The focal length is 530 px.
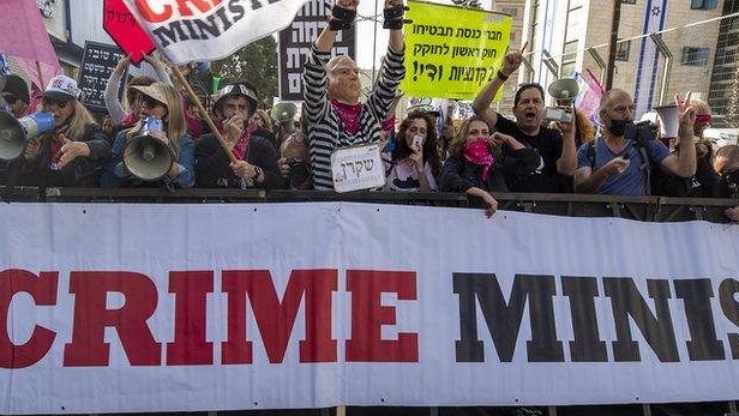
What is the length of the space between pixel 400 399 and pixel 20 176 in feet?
8.53

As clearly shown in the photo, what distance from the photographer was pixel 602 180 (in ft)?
12.6

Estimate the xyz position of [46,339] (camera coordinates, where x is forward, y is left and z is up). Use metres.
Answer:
(2.72, 1.78, -0.73)

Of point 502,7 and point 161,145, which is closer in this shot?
point 161,145

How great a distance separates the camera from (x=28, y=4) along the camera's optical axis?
3729mm

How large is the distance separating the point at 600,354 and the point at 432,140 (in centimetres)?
175

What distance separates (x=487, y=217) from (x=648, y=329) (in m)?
1.26

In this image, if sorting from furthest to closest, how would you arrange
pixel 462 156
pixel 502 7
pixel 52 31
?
1. pixel 502 7
2. pixel 52 31
3. pixel 462 156

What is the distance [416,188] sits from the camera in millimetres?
3827

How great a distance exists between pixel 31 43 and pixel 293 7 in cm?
237

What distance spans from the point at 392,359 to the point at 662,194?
2.32 m

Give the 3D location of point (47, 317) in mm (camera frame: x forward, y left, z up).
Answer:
(2731, 1779, -603)

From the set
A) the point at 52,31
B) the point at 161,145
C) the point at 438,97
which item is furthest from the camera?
the point at 52,31

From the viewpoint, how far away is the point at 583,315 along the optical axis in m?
3.45

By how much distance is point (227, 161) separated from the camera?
3285 mm

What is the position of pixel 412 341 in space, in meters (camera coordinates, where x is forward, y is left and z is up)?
(3.15, -0.23, -0.78)

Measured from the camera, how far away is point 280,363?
9.78ft

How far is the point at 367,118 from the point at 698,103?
8.26 feet

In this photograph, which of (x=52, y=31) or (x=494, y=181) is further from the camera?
(x=52, y=31)

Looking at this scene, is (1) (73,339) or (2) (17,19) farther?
(2) (17,19)

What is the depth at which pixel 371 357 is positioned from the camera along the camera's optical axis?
3.09m

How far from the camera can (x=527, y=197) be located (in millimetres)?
3463
